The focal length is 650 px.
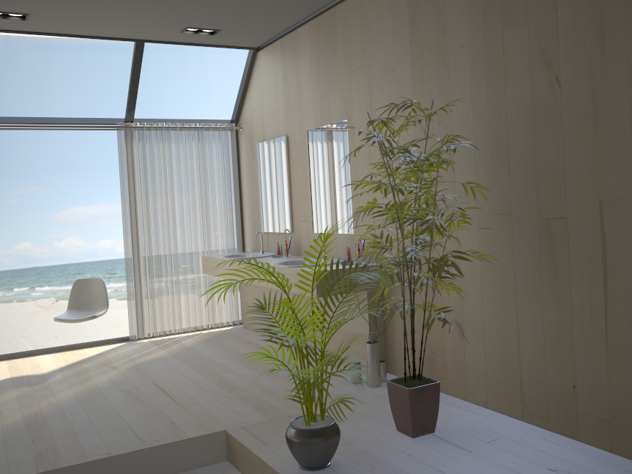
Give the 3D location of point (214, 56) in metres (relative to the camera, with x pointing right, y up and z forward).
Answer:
(-2.59, 4.61, 16.42)

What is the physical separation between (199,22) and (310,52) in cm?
94

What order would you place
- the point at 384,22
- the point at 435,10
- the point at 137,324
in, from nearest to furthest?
the point at 435,10 → the point at 384,22 → the point at 137,324

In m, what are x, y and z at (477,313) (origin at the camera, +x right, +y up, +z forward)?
(0.93, -0.44, 3.75)

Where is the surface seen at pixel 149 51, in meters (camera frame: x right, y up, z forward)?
(-4.16, 4.62, 16.07)

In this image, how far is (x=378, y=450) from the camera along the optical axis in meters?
3.21

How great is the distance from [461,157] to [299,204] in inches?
84.8

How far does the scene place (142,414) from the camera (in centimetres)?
403

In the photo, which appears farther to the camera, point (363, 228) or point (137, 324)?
point (137, 324)

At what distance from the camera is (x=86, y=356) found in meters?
5.78

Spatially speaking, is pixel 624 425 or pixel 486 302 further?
pixel 486 302

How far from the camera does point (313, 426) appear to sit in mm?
3015

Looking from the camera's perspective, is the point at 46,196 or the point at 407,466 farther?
the point at 46,196

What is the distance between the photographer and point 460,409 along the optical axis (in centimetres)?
374

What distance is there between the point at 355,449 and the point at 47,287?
1391 centimetres

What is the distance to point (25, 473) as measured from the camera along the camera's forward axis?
3.21 m

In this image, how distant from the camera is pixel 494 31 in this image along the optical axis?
344cm

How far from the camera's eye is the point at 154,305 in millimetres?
6338

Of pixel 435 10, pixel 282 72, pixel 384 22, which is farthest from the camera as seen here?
pixel 282 72

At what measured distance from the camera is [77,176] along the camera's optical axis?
15.7 metres

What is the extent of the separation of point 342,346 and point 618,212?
8.25 ft

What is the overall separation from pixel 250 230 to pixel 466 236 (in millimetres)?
3322

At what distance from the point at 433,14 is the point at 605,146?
148 centimetres
